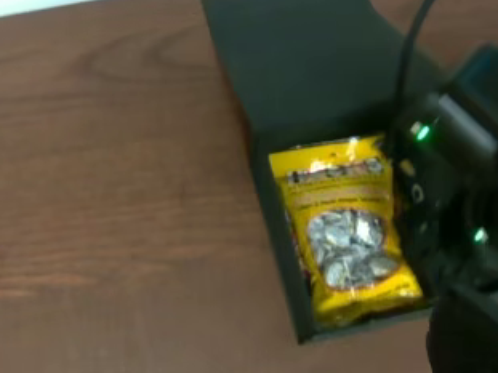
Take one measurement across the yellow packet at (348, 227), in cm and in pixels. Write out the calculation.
True size ~ 14.9 cm
Edges: (324, 145), (374, 310)
Size in the image = sqrt((374 - 324)**2 + (310 - 145)**2) = 172 px
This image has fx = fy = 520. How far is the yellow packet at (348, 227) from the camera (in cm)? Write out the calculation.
Distance = focal length * true size / size in the image = 520 * 14.9 / 172 = 45.0 cm
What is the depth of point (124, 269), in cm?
50.6
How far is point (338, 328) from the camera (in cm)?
39.8
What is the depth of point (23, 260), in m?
0.516
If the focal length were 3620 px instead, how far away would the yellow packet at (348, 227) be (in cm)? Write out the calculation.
Distance = focal length * true size / size in the image = 3620 * 14.9 / 172 = 313.6 cm
